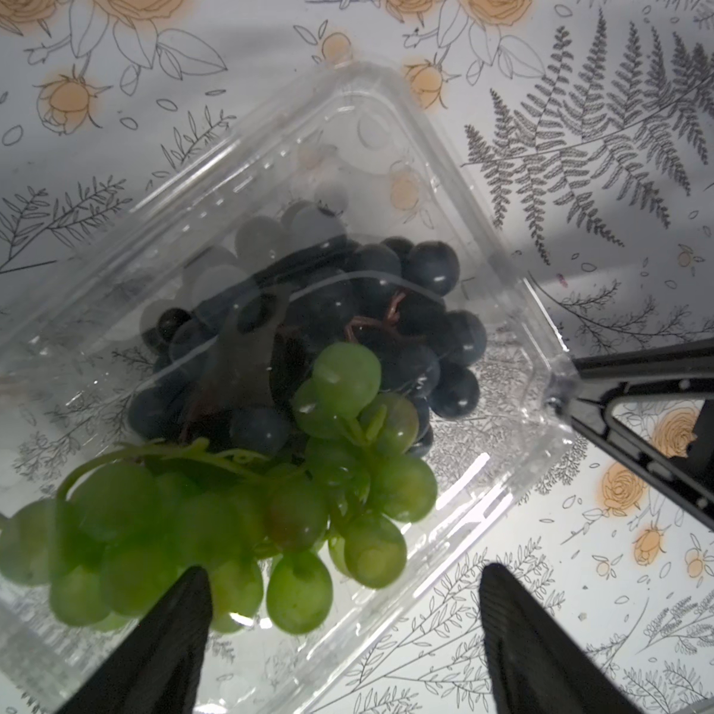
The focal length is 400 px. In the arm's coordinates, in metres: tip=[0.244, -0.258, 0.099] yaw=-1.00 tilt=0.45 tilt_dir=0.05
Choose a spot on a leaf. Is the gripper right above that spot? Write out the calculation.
Leaf: at (197, 58)
Where the gripper would land: (294, 461)
Offset right in the image ≈ -0.037 m
Offset up in the image ≈ 0.152 m
Image right, in the arm's axes = (cos(yaw), sin(yaw)) = (cos(-1.00), sin(-1.00)) = (0.540, -0.841)
Image up, in the arm's axes = (-sin(yaw), cos(yaw)) = (0.841, 0.540)
Move = offset right × image right + offset up × image up = -0.037 × (0.540, -0.841) + 0.152 × (0.841, 0.540) = (0.108, 0.113) m
Goal = tip + move = (0.244, -0.258) + (0.108, 0.113) = (0.352, -0.145) m
Length of the move = √(0.108² + 0.113²) = 0.156 m
Lined up (within 0.02 m)? 0.156 ≥ 0.02, so no
